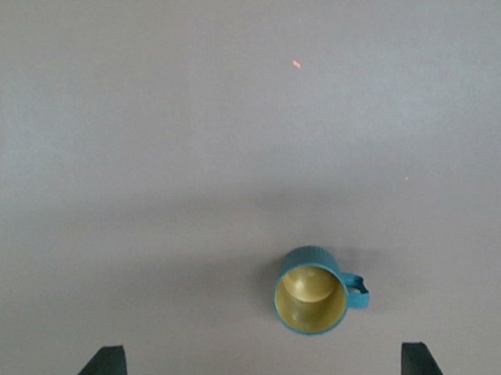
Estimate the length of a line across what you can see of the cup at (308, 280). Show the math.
True size ~ 10.5 cm
Edge pixels: (291, 252), (337, 324)
Size in the image = sqrt((337 - 291)**2 + (324 - 252)**2) = 85 px
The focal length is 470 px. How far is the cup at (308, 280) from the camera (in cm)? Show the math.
Depth = focal length * true size / size in the image = 470 * 10.5 / 85 = 58.1 cm
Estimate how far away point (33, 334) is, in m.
0.62
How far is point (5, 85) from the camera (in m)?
0.59
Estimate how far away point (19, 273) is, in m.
0.61
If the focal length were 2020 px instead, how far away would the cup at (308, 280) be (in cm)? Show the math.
Depth = focal length * true size / size in the image = 2020 * 10.5 / 85 = 249.5 cm
